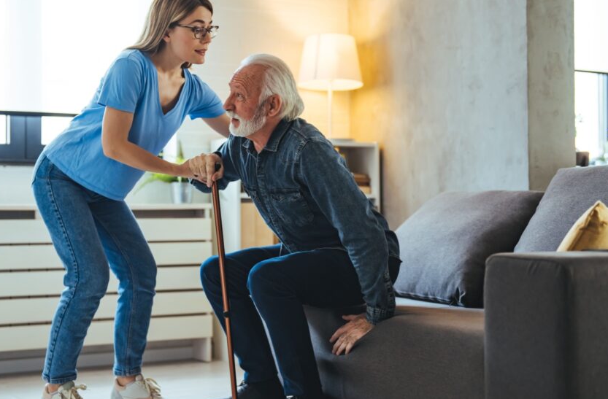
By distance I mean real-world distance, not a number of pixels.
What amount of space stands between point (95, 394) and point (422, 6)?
2317 millimetres

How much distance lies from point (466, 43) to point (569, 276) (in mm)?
2121

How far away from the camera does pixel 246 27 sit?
164 inches

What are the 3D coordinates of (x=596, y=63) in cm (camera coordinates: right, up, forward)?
(149, 69, 405)

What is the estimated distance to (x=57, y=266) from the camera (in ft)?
11.1

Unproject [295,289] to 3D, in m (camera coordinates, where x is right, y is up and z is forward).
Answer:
(-0.03, -0.26, 2.25)

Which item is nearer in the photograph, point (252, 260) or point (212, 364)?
point (252, 260)

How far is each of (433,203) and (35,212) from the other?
1.72 m

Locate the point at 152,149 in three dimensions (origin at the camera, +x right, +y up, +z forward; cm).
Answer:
(-48, 16, 250)

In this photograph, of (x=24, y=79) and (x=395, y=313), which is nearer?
(x=395, y=313)

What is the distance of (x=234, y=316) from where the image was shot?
8.20 ft

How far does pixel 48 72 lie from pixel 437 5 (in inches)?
73.4

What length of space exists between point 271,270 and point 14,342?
5.16 ft

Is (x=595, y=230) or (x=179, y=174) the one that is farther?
(x=179, y=174)

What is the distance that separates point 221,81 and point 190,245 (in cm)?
96

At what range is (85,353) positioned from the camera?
11.8 feet

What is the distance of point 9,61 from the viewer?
3.63m

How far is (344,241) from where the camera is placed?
7.14ft

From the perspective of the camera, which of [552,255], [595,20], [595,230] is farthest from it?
[595,20]

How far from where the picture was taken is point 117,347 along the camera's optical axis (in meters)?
2.56

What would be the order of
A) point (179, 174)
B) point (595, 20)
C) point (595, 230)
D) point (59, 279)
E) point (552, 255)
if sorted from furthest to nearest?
point (595, 20) > point (59, 279) > point (179, 174) > point (595, 230) > point (552, 255)

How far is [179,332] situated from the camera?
141 inches

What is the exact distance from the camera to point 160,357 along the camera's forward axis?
12.2 feet
